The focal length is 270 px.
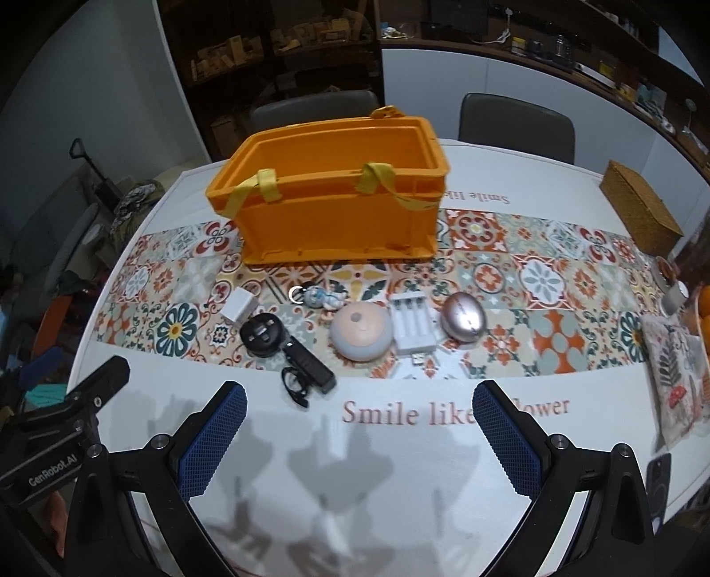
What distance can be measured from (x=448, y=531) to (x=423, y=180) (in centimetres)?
37.5

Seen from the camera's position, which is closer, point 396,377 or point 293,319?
point 396,377

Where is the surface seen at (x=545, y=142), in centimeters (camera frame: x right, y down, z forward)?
(52.7, -46.3, 53.6)

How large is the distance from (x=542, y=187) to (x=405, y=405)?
0.555 metres

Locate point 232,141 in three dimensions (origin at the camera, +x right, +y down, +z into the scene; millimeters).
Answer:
(-628, -815, 1078)

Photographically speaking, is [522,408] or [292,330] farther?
[292,330]

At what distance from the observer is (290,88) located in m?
1.049

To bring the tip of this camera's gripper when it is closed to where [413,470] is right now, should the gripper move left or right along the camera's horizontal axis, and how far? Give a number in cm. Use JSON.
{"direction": "right", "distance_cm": 5.5}

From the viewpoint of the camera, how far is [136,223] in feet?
3.213

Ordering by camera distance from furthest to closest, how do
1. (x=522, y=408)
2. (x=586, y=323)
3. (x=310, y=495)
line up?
(x=586, y=323), (x=522, y=408), (x=310, y=495)

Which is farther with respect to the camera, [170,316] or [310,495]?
[170,316]

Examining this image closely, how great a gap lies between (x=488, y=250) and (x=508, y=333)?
14.0 cm

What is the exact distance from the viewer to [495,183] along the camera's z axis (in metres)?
0.480

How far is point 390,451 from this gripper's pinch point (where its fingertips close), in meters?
0.173

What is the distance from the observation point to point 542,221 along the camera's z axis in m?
0.412

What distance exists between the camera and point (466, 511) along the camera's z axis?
20.9 centimetres

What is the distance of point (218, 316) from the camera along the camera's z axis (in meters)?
0.363

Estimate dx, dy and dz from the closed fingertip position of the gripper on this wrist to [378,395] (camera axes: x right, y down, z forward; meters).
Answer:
(0.020, 0.062, 0.159)

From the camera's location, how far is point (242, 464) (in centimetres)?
25.5

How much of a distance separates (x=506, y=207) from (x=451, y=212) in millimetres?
120

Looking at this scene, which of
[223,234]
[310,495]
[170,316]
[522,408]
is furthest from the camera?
[223,234]

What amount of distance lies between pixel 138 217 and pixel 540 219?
62.87 inches

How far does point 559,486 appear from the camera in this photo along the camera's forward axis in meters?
0.046

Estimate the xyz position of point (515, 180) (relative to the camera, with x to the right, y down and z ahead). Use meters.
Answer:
(0.345, -0.275, 0.486)

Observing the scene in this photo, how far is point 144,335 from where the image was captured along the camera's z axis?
0.358 m

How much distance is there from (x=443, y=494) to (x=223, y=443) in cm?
24.2

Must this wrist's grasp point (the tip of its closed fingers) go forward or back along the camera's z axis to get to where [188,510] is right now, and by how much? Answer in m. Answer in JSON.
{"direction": "back", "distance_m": 0.087}
